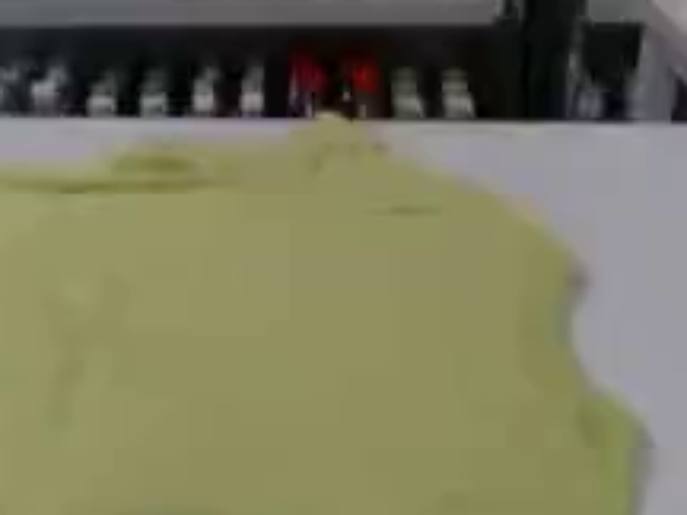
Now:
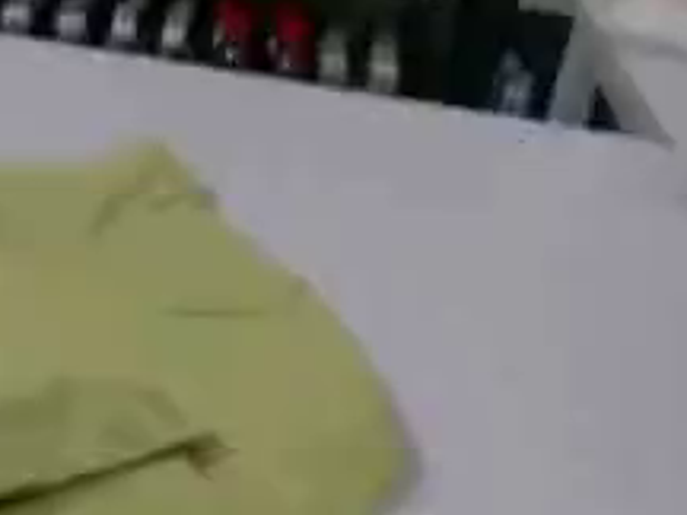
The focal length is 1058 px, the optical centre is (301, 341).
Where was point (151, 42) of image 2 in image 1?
[230, 110]
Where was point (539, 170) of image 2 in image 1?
[656, 166]
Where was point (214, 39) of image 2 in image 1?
[290, 99]
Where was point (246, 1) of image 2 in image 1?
[318, 58]
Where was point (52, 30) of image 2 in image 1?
[137, 112]
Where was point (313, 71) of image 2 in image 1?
[390, 114]
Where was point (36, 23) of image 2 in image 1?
[121, 109]
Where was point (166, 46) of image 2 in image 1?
[247, 110]
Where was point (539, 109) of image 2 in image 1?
[618, 116]
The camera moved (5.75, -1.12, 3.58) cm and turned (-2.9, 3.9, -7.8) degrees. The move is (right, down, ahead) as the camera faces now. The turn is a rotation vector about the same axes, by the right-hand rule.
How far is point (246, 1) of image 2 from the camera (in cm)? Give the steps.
In image 1: (318, 58)
Lens distortion: small
With the camera's turn undone = (318, 58) rotated by (2.9, -3.9, 7.8) degrees = (288, 0)
Parallax in x = 288 - 246 = 42 px
Pixels from centre = 288 - 301 = -13 px
Depth = (focal length * move right - pixels from centre * move ahead) / parallax = (1058 * 5.75 - (-13) * 3.58) / 42 = (6083.5 - (-46.54)) / 42 = 6130.04 / 42 = 146.0 cm
